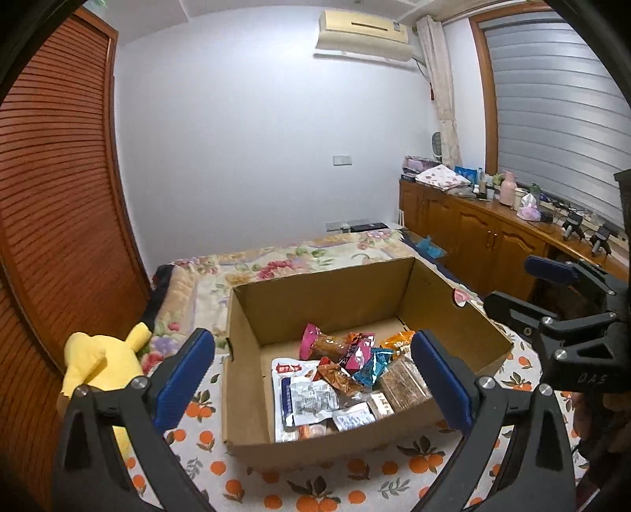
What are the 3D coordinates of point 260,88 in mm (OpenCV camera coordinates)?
(-426, -1373, 1536)

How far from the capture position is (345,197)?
83.87 inches

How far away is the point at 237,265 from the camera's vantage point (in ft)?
4.083

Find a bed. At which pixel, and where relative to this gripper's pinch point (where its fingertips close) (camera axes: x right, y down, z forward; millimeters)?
(299, 256), offset (-74, -60, 1178)

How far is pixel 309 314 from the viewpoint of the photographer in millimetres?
386

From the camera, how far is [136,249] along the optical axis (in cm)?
98.0

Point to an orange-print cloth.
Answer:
(315, 488)

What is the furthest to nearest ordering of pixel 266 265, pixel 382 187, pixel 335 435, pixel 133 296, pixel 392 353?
1. pixel 382 187
2. pixel 266 265
3. pixel 133 296
4. pixel 392 353
5. pixel 335 435

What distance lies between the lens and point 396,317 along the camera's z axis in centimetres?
43.4

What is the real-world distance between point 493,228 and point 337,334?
4.496ft

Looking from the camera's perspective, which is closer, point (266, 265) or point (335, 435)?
point (335, 435)

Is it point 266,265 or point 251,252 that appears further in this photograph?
point 251,252

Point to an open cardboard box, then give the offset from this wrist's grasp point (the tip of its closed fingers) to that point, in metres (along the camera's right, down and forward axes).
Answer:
(244,378), offset (-0.079, 0.100, 0.117)

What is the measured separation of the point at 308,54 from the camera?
1.470m

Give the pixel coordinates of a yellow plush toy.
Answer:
(98,370)

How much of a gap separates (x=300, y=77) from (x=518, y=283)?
216.0 centimetres

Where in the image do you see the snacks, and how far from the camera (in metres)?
(343,378), 0.280 metres

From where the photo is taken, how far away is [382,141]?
1963mm

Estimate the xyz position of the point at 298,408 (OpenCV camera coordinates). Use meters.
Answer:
(-0.019, 0.180, 0.256)

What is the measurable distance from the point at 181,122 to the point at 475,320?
6.983ft

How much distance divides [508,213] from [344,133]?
56.89 inches

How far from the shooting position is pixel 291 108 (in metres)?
1.672
